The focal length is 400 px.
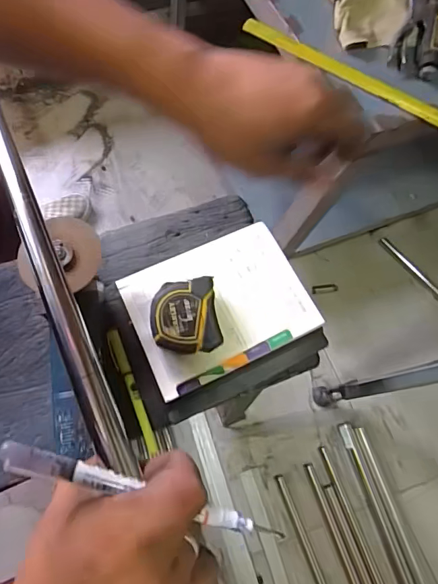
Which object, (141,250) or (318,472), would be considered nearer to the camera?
(141,250)

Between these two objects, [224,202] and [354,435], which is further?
[354,435]

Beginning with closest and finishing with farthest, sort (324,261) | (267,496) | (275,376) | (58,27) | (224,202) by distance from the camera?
(58,27) < (275,376) < (224,202) < (267,496) < (324,261)

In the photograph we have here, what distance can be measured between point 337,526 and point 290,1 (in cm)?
88.0

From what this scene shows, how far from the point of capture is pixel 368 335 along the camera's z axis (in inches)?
37.78

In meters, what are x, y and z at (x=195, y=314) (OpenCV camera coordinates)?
(-0.029, 0.021, 0.451)

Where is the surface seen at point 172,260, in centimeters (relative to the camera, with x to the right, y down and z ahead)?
(-6.2, -4.4, 50.9)

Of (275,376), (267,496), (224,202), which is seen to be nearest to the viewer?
(275,376)

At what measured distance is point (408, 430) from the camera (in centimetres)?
90.0

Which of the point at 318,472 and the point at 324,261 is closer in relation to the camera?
the point at 318,472

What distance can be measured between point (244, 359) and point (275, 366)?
3.8 cm

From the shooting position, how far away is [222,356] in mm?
483

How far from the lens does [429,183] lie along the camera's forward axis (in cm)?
86.9

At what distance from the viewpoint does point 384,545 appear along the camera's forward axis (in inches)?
32.87

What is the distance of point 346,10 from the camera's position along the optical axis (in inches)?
18.23

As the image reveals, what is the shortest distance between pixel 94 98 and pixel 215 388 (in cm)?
92.2

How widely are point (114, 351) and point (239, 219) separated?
0.240 m

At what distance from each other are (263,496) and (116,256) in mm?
576

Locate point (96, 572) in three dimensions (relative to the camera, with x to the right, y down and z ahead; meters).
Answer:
(-0.061, 0.131, 0.214)

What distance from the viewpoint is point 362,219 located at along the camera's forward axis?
0.870 meters

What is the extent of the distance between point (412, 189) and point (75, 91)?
88.9cm

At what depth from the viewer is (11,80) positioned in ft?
3.133

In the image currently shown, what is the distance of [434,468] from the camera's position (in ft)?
2.930
